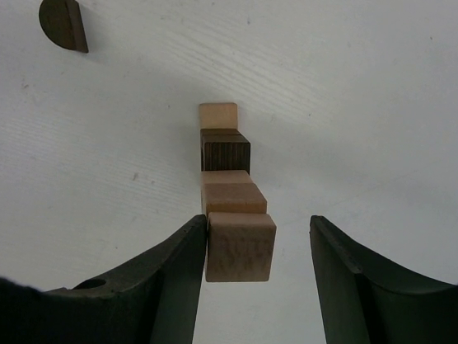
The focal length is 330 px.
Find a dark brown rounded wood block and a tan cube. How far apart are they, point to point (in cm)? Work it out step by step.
Dark brown rounded wood block: pixel (58, 13), depth ≈ 20.3 cm
Tan cube: pixel (240, 237), depth ≈ 14.2 cm
Gap in the image plane ≈ 17.7 cm
Depth gap = 20.3 - 14.2 = 6.1 cm
Straight-line distance = √(gap in the image plane² + depth gap²) = √(17.7² + 6.1²) = 18.7 cm
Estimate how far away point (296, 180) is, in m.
0.304
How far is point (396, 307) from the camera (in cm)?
5.3
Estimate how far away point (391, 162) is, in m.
0.321
